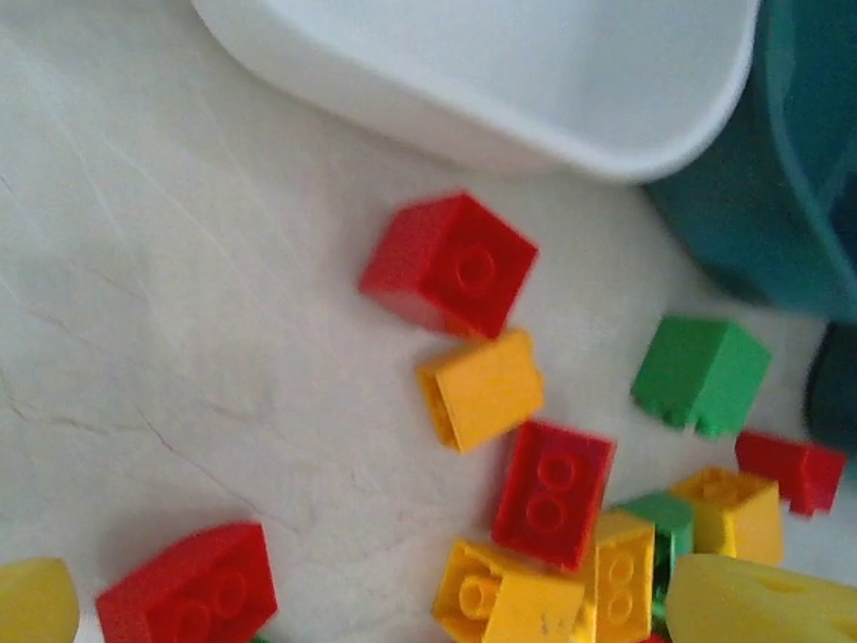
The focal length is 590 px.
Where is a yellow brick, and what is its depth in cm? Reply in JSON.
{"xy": [483, 388], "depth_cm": 20.2}
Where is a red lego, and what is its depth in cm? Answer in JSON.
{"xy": [190, 607], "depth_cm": 16.0}
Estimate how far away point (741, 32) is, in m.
0.168
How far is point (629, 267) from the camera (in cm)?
24.4
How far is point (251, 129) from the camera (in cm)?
17.5
